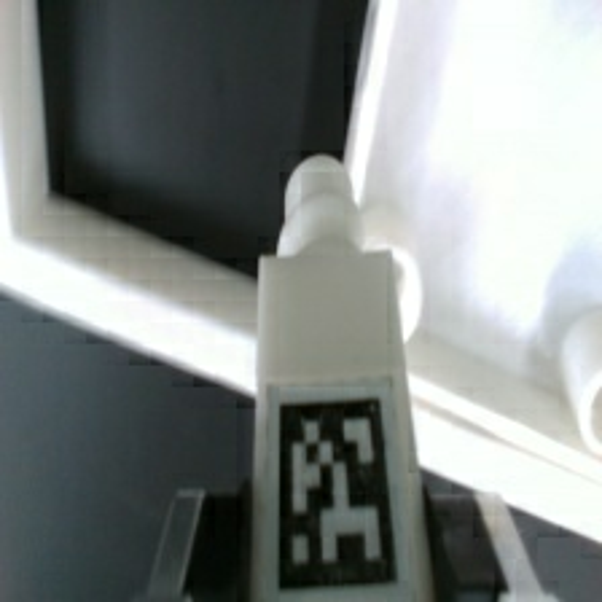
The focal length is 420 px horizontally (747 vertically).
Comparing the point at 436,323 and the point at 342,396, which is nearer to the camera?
the point at 342,396

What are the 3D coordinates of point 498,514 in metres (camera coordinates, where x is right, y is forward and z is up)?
(0.034, 0.074, -0.021)

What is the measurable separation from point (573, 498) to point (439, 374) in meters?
0.080

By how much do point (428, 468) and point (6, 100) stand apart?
223mm

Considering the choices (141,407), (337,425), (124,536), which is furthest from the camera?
(124,536)

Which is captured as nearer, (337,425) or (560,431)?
(337,425)

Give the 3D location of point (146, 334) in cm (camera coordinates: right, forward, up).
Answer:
(-8.2, 21.8, -1.1)

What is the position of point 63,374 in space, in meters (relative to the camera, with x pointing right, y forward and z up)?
(-0.153, 0.270, -0.028)

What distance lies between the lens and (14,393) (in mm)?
280

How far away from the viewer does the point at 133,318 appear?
217 millimetres

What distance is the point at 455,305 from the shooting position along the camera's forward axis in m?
0.224

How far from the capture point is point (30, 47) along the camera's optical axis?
19.9 centimetres

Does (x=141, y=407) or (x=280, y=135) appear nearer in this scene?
(x=280, y=135)

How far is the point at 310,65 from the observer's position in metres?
0.197

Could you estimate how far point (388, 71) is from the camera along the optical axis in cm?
19.1

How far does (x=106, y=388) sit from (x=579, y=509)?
275mm

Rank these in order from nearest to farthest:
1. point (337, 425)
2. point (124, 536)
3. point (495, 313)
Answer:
point (337, 425)
point (495, 313)
point (124, 536)

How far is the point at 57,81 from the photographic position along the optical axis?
0.692 feet

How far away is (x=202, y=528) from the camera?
0.075 m

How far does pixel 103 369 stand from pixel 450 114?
21.6 cm

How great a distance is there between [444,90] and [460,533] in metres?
0.145

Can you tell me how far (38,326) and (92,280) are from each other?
76mm

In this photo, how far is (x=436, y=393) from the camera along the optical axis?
211mm
